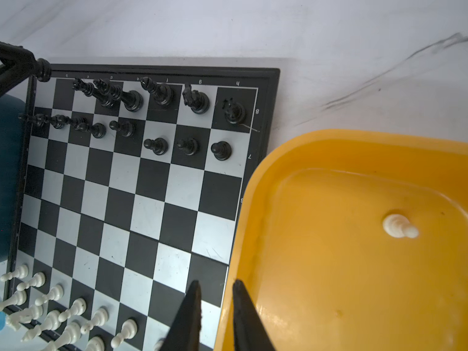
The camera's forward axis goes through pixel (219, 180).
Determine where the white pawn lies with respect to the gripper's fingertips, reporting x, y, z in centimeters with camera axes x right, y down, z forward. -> [13.0, -1.6, 4.8]
